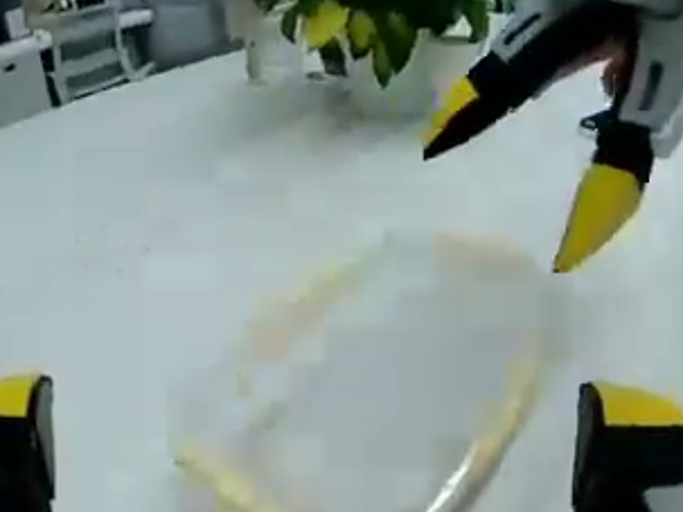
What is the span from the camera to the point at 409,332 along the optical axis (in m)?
0.298

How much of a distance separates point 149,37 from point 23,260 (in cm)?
265.3

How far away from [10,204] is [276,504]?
47.3 centimetres

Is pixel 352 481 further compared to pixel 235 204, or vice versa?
pixel 235 204

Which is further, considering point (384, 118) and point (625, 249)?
point (384, 118)

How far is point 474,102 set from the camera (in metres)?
0.244

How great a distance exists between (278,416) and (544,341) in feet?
0.543

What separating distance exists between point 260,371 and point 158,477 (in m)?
0.089

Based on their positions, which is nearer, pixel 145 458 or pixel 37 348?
pixel 145 458

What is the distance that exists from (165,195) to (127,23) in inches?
103.74

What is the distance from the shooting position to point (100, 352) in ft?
0.927

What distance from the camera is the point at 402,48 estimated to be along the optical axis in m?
0.511

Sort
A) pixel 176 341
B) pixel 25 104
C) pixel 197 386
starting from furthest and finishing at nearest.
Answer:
pixel 25 104 → pixel 176 341 → pixel 197 386

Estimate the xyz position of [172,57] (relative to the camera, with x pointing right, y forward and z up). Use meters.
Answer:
(-0.991, 2.474, 1.130)

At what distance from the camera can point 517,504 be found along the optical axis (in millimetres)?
194

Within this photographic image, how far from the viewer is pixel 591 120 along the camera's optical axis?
0.558 metres

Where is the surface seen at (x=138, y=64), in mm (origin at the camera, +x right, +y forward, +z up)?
(-1298, 2651, 1180)

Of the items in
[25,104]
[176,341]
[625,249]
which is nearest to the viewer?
[176,341]

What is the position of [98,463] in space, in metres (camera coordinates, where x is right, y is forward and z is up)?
(-0.126, 0.215, -0.118)

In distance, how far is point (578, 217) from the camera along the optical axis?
183 mm

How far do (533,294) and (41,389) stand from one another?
0.992ft

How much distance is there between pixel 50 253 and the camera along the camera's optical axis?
379 mm

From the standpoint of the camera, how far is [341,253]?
1.218 ft
